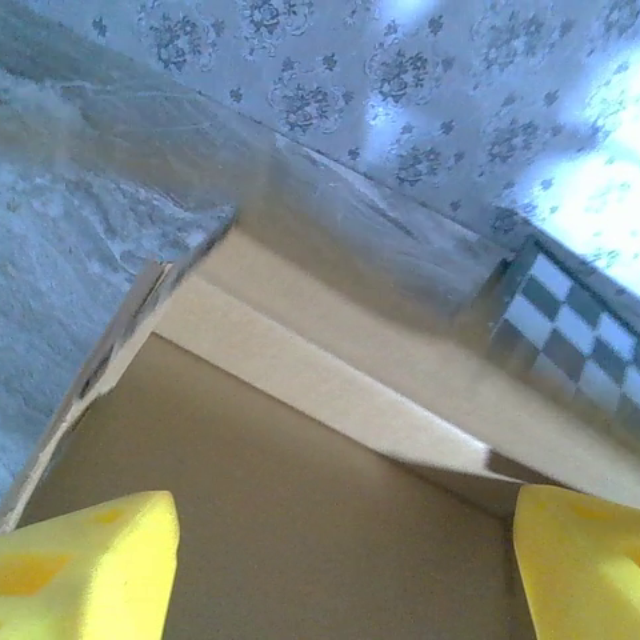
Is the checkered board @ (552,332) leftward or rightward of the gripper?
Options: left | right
right
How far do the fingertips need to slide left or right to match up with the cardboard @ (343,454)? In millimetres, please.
Right 1 mm.
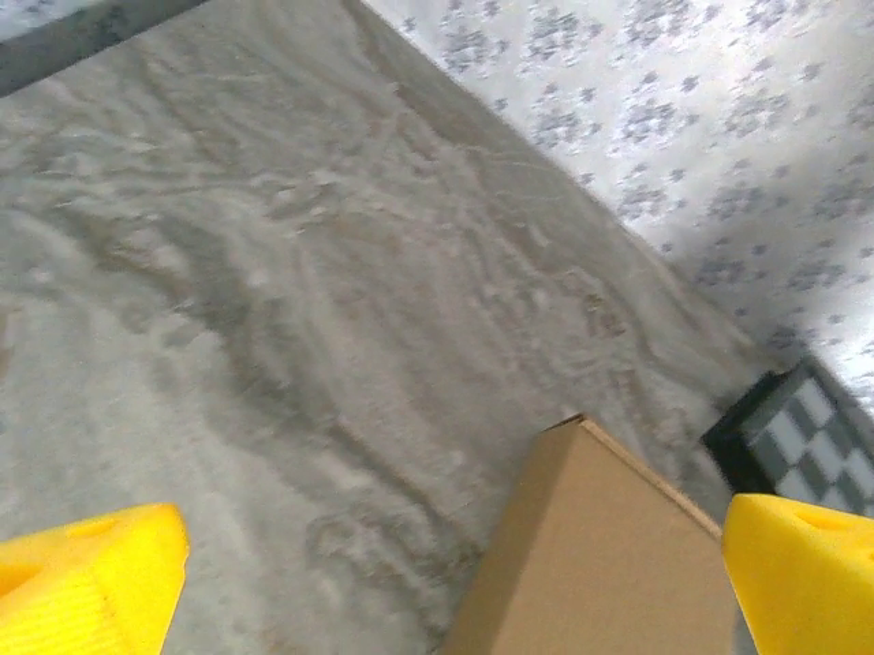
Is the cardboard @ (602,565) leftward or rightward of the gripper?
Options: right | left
right
